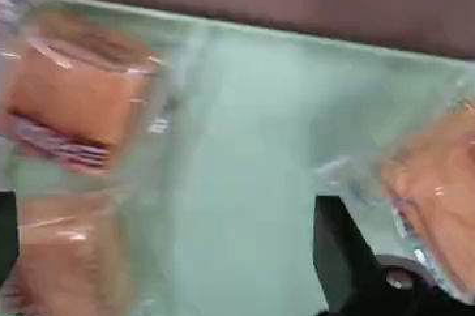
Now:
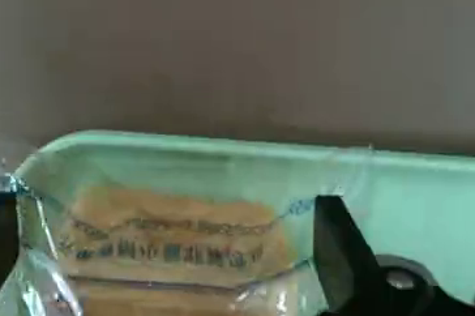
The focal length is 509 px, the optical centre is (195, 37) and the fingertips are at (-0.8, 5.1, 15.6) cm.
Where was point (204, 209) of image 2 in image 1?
[104, 32]
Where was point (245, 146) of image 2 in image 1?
[135, 8]
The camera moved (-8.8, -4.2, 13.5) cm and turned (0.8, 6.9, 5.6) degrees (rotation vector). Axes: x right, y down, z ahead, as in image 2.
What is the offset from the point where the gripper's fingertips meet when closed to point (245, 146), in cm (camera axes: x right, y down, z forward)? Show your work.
Same point in image 1: (135, 8)
Lens distortion: small
Without the rotation = (135, 8) rotated by (-0.8, -6.9, -5.6) degrees = (70, 24)
Shift in x = 70 - 245 = -175 px
Pixels from centre = 70 - 195 = -125 px
Depth = (focal length * move right - pixels from centre * move ahead) / shift = (509 * (-8.8) - (-125) * 13.5) / (-175) = (-4479.2 - (-1687.5)) / (-175) = -2791.7 / (-175) = 16.0 cm
Right of the camera = (x - centre x) * depth / focal length = (245 - 195) * 16.0 / 509 = 1.6 cm
Down from the camera = (y - centre y) * depth / focal length = (146 - 37) * 16.0 / 509 = 3.4 cm
Offset = (right, down, depth) - fingertips = (1.6, 3.4, 16.0) - (-0.8, 5.1, 15.6) = (2.4, -1.7, 0.4) cm
Between the fingers? maybe
